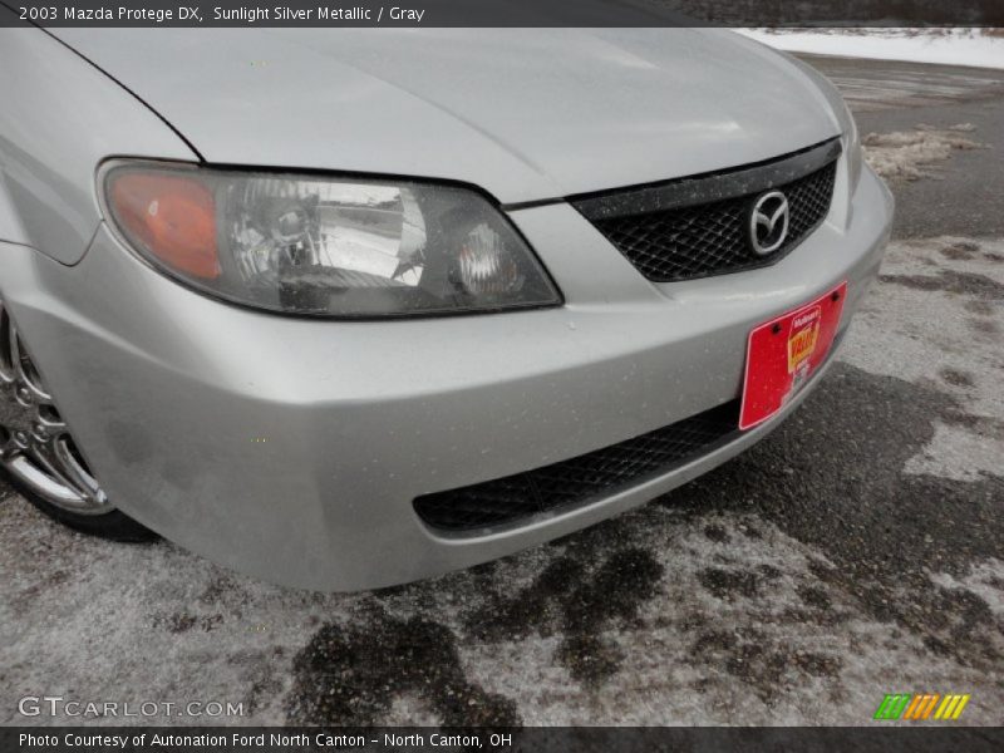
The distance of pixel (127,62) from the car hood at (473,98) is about 381mm.
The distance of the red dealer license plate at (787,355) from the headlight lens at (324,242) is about 598mm.
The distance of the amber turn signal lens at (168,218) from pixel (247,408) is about 212mm.
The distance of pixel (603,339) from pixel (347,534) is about 344mm.
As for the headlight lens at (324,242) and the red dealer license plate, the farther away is the red dealer license plate.
